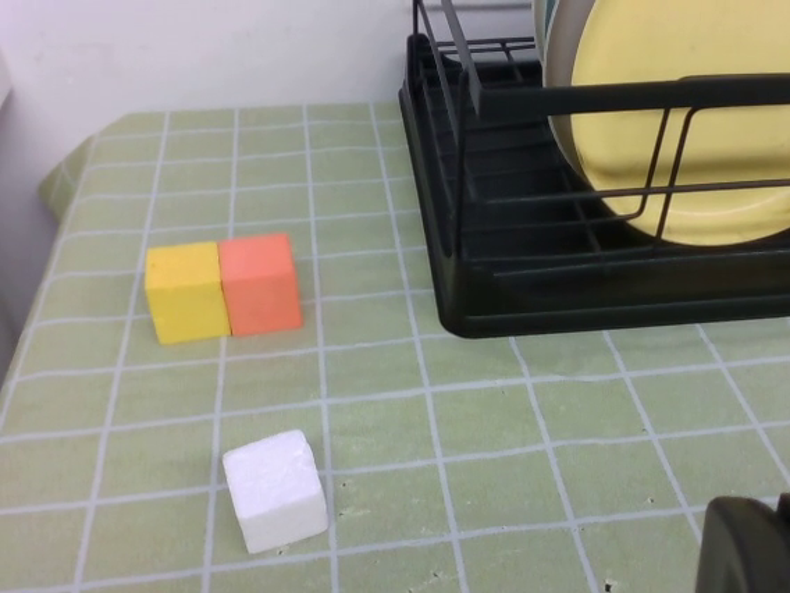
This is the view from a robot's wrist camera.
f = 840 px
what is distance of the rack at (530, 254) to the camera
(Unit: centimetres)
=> 48.5 centimetres
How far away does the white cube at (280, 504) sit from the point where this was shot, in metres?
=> 0.345 metres
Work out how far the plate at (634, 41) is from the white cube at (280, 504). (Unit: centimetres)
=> 30.2 centimetres
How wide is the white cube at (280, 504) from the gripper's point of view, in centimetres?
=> 3.6 centimetres
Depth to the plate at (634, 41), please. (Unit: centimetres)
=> 45.0 centimetres
